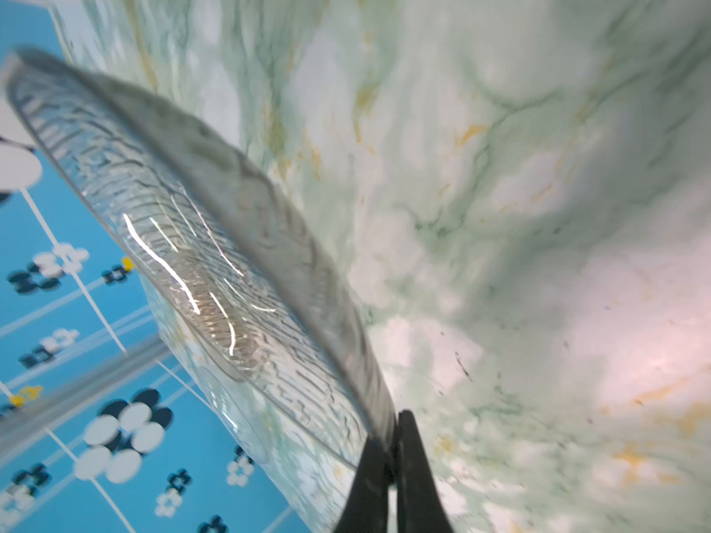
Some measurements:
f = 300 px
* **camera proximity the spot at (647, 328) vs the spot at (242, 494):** The spot at (647, 328)
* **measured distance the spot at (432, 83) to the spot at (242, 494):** 26.6 in
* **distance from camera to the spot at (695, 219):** 2.5 in
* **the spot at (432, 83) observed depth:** 3.6 in
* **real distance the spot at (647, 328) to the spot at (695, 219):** 1.2 in
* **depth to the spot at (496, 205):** 3.7 in
